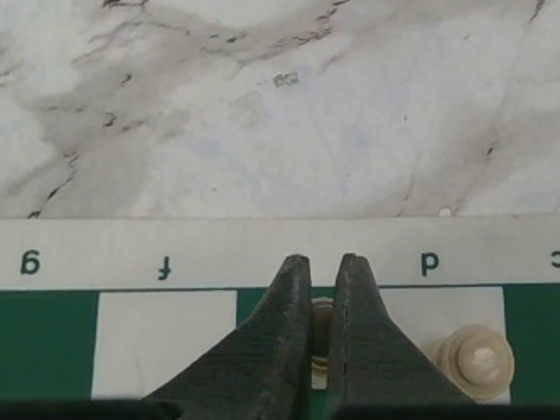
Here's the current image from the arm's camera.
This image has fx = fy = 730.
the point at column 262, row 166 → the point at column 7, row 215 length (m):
0.07
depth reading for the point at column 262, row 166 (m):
0.22
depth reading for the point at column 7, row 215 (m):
0.22
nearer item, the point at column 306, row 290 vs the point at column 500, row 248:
point at column 306, row 290
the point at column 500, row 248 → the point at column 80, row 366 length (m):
0.12
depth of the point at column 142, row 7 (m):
0.23
